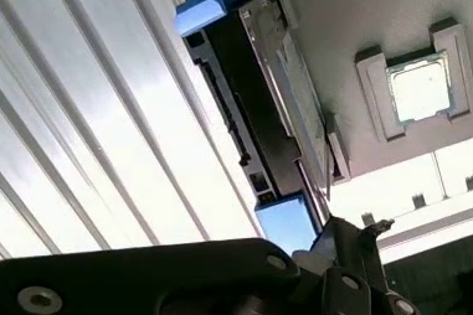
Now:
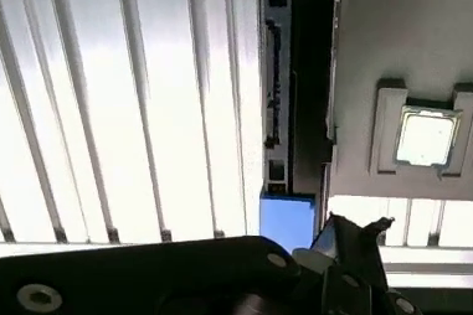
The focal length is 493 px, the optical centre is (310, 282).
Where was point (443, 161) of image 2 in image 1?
[447, 105]
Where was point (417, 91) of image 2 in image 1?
[395, 49]
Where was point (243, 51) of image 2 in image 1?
hidden
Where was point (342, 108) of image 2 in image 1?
[335, 93]
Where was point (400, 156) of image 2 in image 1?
[403, 117]
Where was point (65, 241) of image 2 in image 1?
hidden
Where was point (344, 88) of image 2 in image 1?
[326, 76]
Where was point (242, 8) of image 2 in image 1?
hidden
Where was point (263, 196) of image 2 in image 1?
[258, 208]
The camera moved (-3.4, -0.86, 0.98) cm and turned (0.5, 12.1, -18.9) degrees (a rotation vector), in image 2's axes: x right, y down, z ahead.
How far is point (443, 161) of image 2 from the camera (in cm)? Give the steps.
Match in image 1: (447, 105)
Lens distortion: small
With the camera's turn undone = (447, 105) rotated by (-0.5, -12.1, 18.9) degrees = (387, 152)
Disparity in x = 387 − 443 = -56 px
Pixels from centre = 387 − 310 = 77 px
Depth = (focal length × move right − pixels from centre × move ahead) ÷ disparity = (493 × (-3.4) − 77 × 0.98) ÷ (-56) = (-1676.2 − 75.46) ÷ (-56) = -1751.66 ÷ (-56) = 31.3 cm
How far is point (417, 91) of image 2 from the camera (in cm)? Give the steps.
Match in image 1: (395, 49)
Lens distortion: small
With the camera's turn undone = (395, 49) rotated by (-0.5, -12.1, 18.9) degrees = (359, 83)
Disparity in x = 359 − 417 = -58 px
Pixels from centre = 359 − 310 = 49 px
Depth = (focal length × move right − pixels from centre × move ahead) ÷ disparity = (493 × (-3.4) − 49 × 0.98) ÷ (-58) = (-1676.2 − 48.02) ÷ (-58) = -1724.22 ÷ (-58) = 29.7 cm
